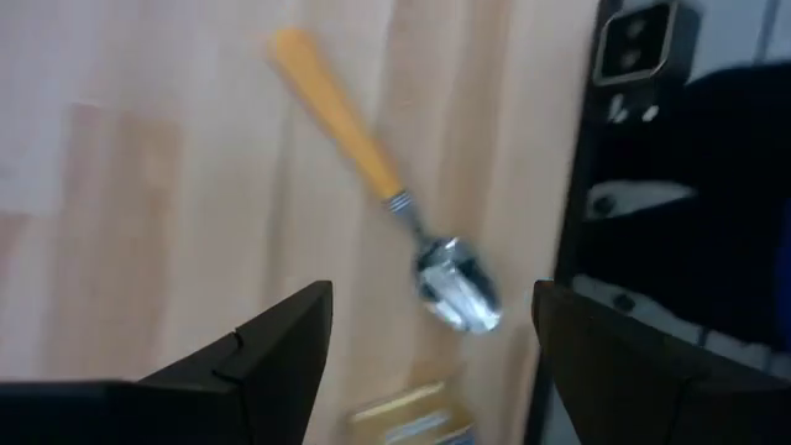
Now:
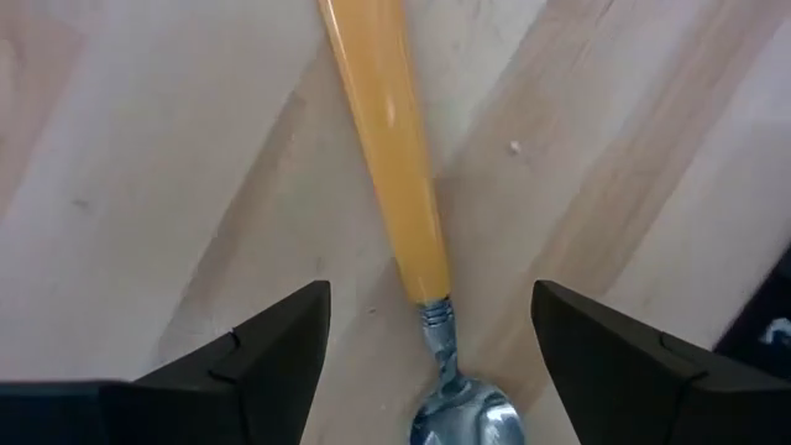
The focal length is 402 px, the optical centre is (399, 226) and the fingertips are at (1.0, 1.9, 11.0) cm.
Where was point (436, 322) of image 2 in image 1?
[402, 207]
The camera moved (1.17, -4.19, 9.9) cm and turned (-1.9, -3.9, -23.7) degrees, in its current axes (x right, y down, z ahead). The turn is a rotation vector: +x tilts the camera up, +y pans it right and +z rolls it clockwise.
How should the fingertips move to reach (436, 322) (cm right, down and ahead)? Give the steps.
In image 1: (402, 207)
Lens distortion: small
With the camera's turn undone = (402, 207) rotated by (1.9, 3.9, 23.7) degrees = (439, 202)
Shift in y = 202 - 322 = -120 px
Pixels from centre = 202 - 226 = -24 px
Depth = (focal length × move down - pixels from centre × move ahead) / shift = (402 × (-4.19) - (-24) × 9.9) / (-120) = (-1684.38 - (-237.6)) / (-120) = -1446.78 / (-120) = 12.1 cm
Right of the camera = (x - centre x) × depth / focal length = (436 - 399) × 12.1 / 402 = 1.1 cm
Down from the camera = (y - centre y) × depth / focal length = (322 - 226) × 12.1 / 402 = 2.9 cm
Offset = (right, down, depth) - fingertips = (1.1, 2.9, 12.1) - (1.0, 1.9, 11.0) = (0.1, 1.0, 1.1) cm
If I closed now, would that point be between the fingertips? maybe
